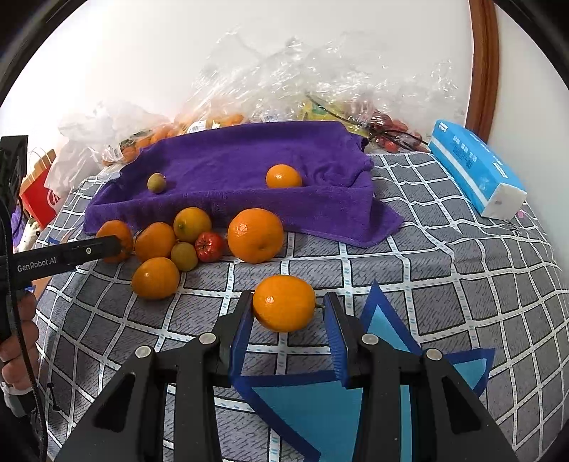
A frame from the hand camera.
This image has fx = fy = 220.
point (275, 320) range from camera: 99mm
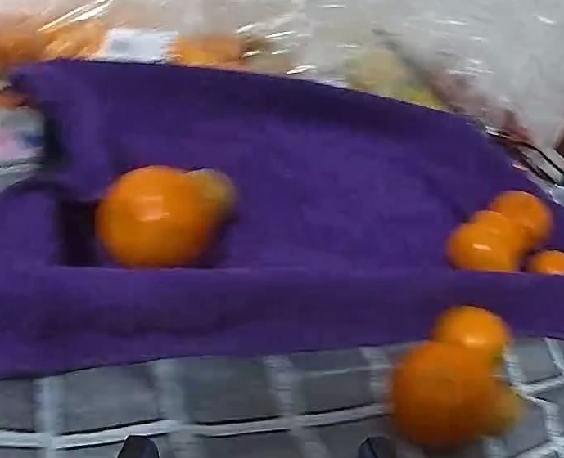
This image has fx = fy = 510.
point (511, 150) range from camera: 450mm
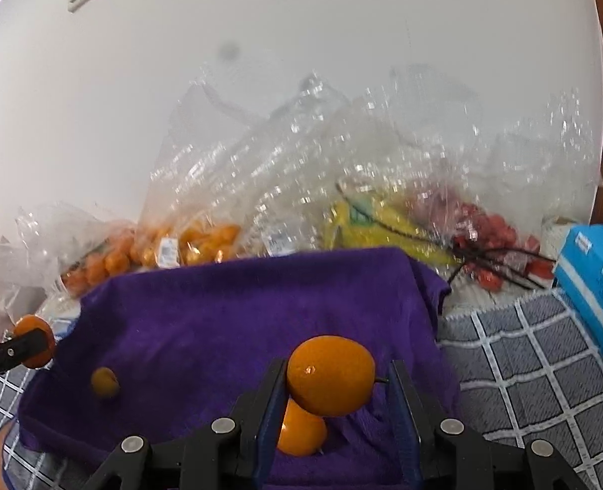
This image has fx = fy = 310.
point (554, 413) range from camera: 122mm
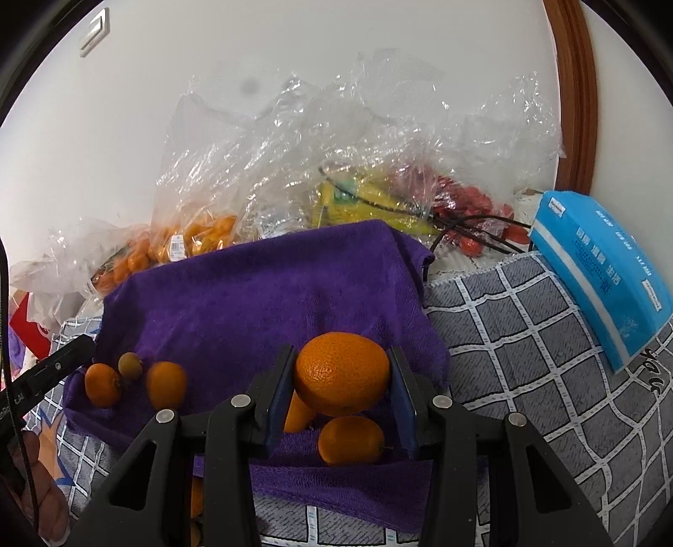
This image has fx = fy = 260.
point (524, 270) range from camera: 181mm
